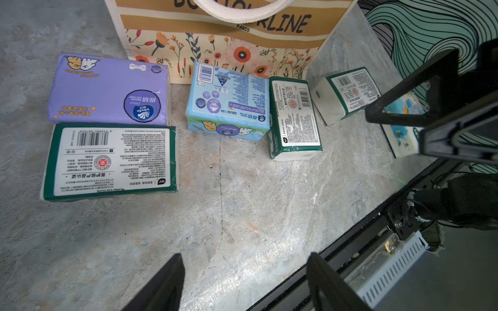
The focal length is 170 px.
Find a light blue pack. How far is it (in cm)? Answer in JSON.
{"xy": [229, 99], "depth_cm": 28.3}
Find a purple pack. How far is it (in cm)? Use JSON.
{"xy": [102, 90], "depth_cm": 23.4}
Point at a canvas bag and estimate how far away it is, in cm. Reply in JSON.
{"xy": [168, 33], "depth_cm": 26.3}
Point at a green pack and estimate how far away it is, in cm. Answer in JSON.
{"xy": [106, 160], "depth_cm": 21.5}
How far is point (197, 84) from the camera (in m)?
0.274
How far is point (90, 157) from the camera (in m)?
0.211
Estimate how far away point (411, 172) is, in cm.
45.1
